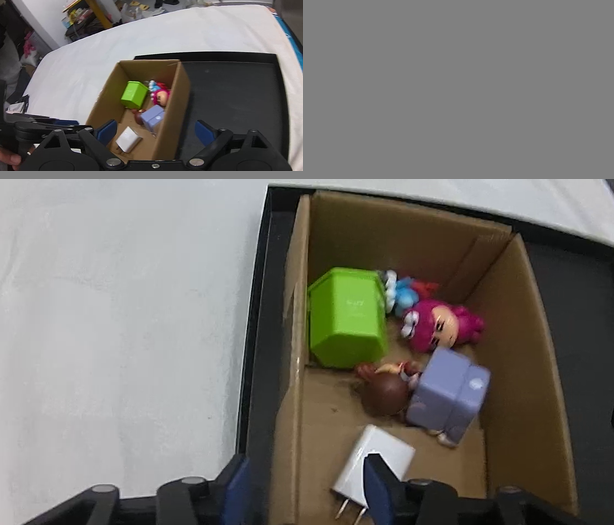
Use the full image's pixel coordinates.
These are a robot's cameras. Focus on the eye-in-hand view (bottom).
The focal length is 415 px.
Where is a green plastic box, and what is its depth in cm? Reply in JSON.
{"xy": [348, 318], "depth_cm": 25.8}
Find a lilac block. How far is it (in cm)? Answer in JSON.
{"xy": [450, 398], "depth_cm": 25.0}
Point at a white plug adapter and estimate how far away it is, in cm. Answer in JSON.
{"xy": [383, 442], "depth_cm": 25.1}
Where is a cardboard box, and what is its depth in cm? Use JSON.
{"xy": [522, 350], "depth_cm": 24.7}
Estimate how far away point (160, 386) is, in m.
0.299
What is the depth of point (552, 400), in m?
0.213
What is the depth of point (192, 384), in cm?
30.2
